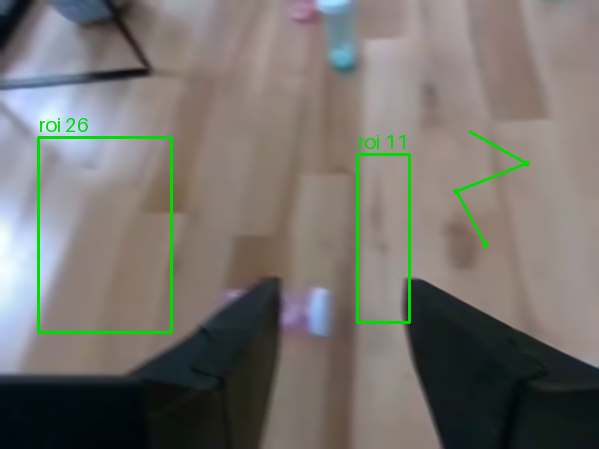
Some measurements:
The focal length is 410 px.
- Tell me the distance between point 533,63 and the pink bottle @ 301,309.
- About 10.3 inches.
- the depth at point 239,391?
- Roughly 2.5 inches from the viewpoint.
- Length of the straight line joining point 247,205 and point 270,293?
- That's roughly 8.3 inches.
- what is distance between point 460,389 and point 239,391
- My estimate is 1.7 inches.
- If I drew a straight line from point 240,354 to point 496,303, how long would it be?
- Just about 8.2 inches.
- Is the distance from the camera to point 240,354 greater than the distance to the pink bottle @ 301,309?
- no
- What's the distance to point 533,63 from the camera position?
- Point 533,63 sits about 12.1 inches away.
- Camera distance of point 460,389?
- 3.0 inches or so.
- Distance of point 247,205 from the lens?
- Around 11.7 inches.
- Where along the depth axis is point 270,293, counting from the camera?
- Point 270,293 sits about 3.6 inches away.
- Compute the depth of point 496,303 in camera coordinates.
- Estimated at 9.0 inches.
